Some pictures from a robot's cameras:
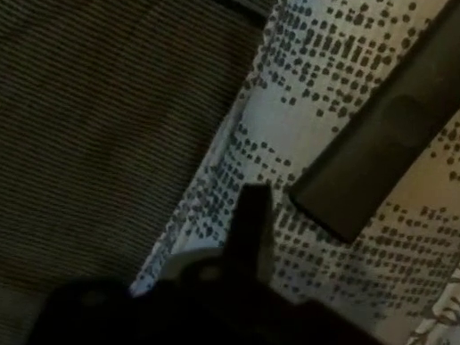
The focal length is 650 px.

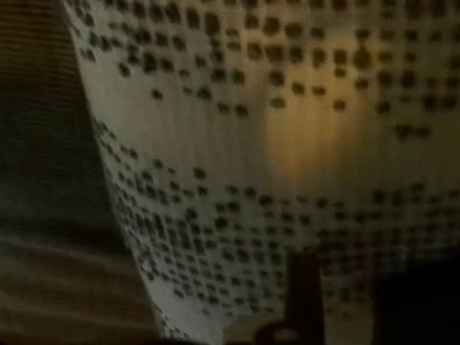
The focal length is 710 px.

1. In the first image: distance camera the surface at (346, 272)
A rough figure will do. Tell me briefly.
Close to 0.45 metres.
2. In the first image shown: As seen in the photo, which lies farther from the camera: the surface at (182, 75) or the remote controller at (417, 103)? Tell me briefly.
My answer is the surface at (182, 75).
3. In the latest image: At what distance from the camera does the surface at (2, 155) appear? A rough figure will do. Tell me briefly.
The camera is 0.55 metres from the surface at (2, 155).
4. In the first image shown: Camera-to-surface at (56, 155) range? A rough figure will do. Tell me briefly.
0.59 metres, roughly.
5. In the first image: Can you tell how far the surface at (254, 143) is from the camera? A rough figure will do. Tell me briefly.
Estimated at 0.44 metres.
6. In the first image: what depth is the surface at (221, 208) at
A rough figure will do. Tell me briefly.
0.46 metres from the camera.
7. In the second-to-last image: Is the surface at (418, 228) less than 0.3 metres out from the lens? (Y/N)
N
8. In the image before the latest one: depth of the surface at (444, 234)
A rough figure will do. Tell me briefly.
It's roughly 0.45 metres from the lens.
